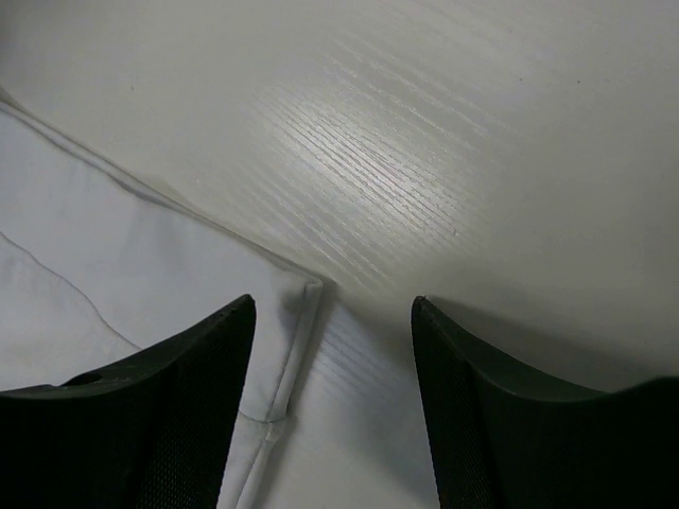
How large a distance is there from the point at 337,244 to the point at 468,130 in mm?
62

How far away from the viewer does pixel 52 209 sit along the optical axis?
0.231 m

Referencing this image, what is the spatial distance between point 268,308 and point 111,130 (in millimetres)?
125

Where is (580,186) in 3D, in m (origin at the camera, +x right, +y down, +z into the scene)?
(0.070, -0.020, 0.124)

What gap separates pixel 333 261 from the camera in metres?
0.162

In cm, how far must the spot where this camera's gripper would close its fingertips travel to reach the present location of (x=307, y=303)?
2.2

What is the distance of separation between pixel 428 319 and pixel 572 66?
0.087 meters

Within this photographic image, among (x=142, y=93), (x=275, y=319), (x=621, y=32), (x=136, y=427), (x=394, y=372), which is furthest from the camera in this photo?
(x=142, y=93)

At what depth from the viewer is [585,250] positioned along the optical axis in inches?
4.93

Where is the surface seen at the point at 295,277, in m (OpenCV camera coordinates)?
(-0.022, 0.010, 0.169)

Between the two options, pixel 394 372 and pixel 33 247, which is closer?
pixel 394 372

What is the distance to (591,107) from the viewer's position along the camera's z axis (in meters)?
0.121

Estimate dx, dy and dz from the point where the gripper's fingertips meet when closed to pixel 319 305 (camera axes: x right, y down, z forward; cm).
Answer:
(-0.6, 0.3, 1.7)

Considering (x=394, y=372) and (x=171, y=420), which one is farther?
(x=394, y=372)

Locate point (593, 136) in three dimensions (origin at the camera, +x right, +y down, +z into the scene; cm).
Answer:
(7.2, -3.4, 12.2)

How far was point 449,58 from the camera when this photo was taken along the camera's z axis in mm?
137

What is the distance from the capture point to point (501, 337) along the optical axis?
0.451 feet

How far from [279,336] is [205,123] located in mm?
98

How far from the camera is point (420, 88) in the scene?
0.142 meters

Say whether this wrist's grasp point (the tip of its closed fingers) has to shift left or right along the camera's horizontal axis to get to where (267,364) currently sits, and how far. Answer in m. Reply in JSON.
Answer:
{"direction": "left", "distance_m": 0.029}

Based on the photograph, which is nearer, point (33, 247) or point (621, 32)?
point (621, 32)

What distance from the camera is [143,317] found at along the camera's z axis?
0.207 m

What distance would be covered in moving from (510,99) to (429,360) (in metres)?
0.085

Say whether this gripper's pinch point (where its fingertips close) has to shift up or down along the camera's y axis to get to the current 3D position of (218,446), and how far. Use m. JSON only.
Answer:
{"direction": "down", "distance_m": 0.032}

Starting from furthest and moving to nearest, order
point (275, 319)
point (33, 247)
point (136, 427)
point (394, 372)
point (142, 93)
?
1. point (33, 247)
2. point (142, 93)
3. point (275, 319)
4. point (394, 372)
5. point (136, 427)

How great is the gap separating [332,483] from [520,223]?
0.418 feet

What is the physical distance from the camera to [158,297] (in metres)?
0.202
